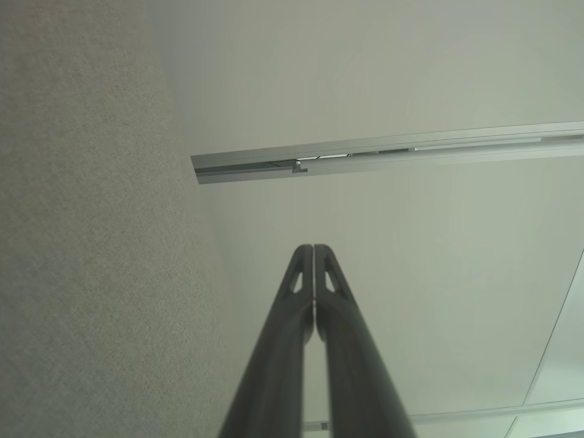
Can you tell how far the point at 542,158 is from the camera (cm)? 64.8 centimeters
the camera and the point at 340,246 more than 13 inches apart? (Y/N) Y
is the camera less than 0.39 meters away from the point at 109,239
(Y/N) Y
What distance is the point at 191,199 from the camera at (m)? 0.351 meters
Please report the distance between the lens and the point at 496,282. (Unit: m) 0.801 meters
